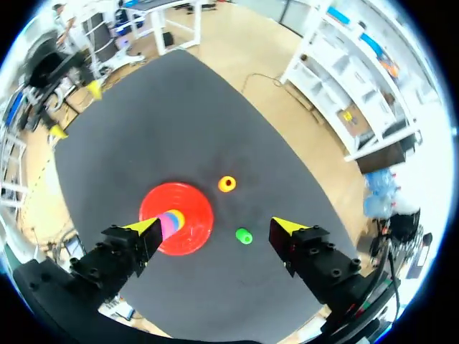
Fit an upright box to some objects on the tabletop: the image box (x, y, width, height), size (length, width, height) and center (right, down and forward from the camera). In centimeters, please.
1. green cylinder: [236, 227, 16, 17], [2.6, 2.6, 5.3], [3.2, 13.9, 31.5] cm
2. orange ring: [218, 176, 18, 17], [3.3, 3.1, 5.2], [-0.7, 2.9, 33.2] cm

